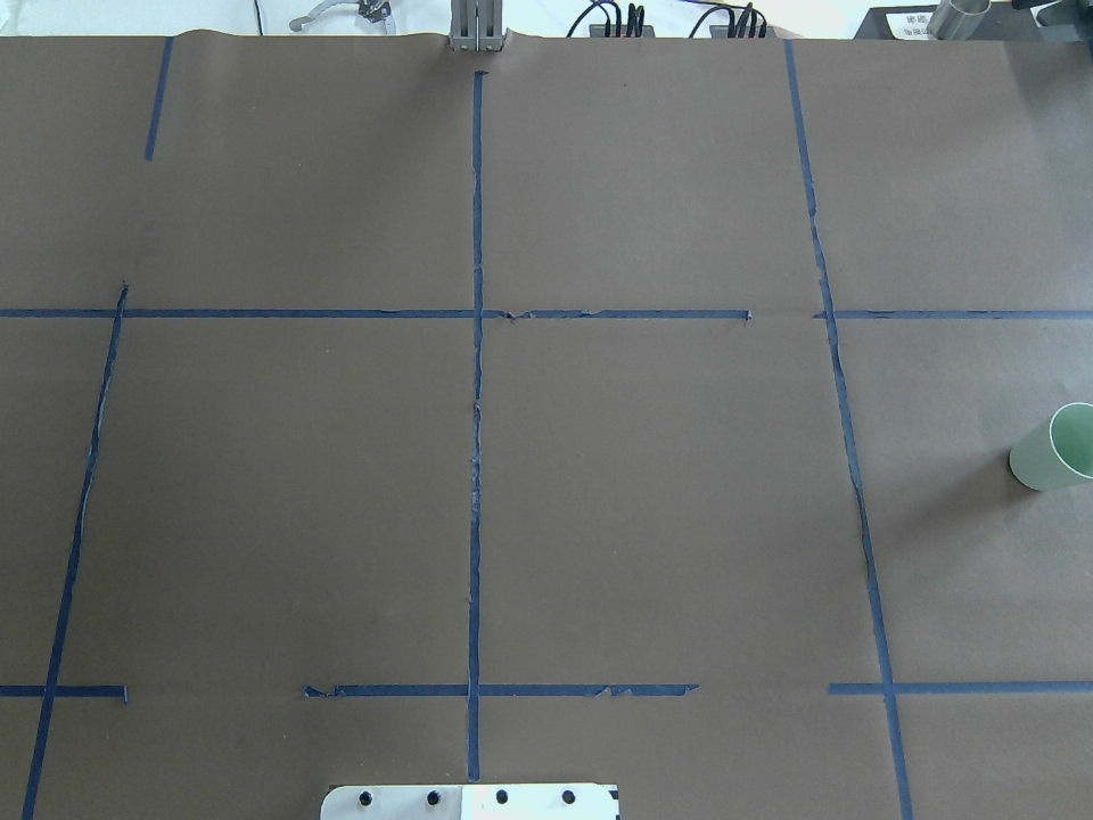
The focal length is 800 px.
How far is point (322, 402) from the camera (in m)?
0.861
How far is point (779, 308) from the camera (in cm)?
90.2
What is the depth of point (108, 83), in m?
1.012
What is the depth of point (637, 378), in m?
0.869
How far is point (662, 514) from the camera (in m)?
0.821
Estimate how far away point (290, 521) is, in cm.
81.5
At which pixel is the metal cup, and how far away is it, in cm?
(947, 21), 107.9 cm
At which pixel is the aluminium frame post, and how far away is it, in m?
(476, 24), 0.991 m
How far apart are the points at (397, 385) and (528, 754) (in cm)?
39.2
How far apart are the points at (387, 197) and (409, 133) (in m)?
0.098
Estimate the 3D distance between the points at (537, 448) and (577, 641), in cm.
20.1
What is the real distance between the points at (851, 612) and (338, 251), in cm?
67.2
